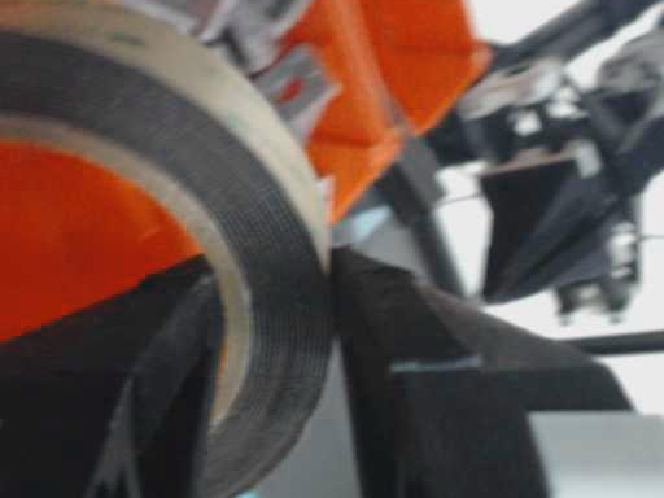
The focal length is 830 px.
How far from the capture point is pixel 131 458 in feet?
0.30

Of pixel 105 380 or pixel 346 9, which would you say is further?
pixel 346 9

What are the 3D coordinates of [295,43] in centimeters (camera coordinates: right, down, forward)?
(-1.2, -6.9, 27.5)

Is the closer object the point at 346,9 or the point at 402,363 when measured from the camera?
the point at 402,363

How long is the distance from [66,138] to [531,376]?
0.08m

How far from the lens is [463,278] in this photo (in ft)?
2.96

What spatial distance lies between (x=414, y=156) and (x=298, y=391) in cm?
19.8

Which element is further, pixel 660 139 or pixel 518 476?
pixel 660 139

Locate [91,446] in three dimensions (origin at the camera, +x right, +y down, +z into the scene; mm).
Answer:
(-25, 20, 84)

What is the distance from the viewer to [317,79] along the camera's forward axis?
0.26 meters

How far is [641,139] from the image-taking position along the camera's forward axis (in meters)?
0.39

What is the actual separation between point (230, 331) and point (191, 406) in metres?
0.02

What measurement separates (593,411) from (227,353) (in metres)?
0.07

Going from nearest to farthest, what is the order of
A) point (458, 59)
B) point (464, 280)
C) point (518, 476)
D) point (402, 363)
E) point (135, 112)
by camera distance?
point (518, 476)
point (402, 363)
point (135, 112)
point (458, 59)
point (464, 280)

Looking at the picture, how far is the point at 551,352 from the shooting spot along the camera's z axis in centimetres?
10.0

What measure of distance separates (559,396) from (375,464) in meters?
0.04

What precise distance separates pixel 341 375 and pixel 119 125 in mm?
617

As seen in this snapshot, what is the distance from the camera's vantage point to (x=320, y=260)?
0.14 meters

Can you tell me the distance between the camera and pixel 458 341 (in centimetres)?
10.4

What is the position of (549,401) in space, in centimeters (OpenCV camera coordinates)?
(2.3, 1.6, 9.0)

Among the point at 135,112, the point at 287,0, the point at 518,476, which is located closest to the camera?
the point at 518,476

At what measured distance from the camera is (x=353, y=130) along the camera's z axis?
0.930 feet

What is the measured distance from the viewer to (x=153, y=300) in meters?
0.12
